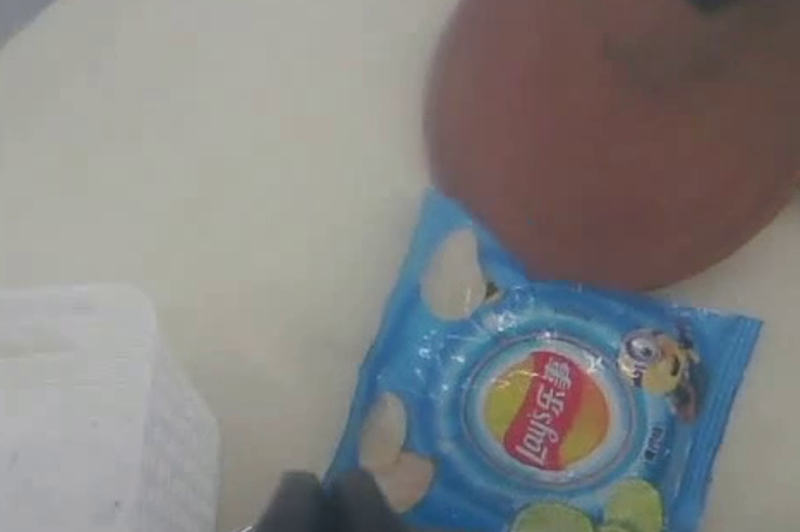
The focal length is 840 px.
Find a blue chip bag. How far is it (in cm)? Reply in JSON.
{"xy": [543, 417], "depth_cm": 29.7}
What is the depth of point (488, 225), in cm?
34.8
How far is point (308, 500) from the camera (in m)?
0.104
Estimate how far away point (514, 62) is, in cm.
38.6
